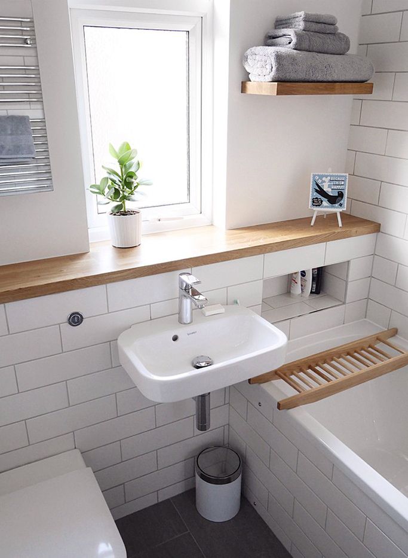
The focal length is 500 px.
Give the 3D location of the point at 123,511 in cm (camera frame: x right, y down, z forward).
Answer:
(-35, 101, 218)

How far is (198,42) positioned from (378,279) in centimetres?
135

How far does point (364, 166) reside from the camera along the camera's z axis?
2.36 meters

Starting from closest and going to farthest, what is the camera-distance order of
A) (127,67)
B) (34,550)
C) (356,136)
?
(34,550) < (127,67) < (356,136)

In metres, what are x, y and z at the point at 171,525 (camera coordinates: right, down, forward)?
(-0.14, 1.07, 2.17)

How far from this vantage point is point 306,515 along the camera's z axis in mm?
1885

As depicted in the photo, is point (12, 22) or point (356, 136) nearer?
point (12, 22)

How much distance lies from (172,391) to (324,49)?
1.40 metres

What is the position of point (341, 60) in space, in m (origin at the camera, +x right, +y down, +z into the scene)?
(0.54, -0.86, 1.96)

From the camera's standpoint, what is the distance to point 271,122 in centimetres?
218

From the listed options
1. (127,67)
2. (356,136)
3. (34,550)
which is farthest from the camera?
(356,136)

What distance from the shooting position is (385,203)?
7.50ft

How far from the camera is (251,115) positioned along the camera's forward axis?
6.97 ft

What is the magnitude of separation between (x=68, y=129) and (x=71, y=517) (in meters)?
1.29

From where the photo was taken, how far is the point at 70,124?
1.74m

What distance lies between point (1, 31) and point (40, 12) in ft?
0.47

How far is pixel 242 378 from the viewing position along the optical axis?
5.51 feet

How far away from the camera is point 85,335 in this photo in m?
1.80

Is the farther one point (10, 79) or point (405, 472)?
point (405, 472)

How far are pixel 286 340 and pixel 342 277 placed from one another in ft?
2.57

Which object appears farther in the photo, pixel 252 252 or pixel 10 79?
pixel 252 252

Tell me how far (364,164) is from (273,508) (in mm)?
1586

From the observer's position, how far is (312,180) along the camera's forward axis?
2.26 metres
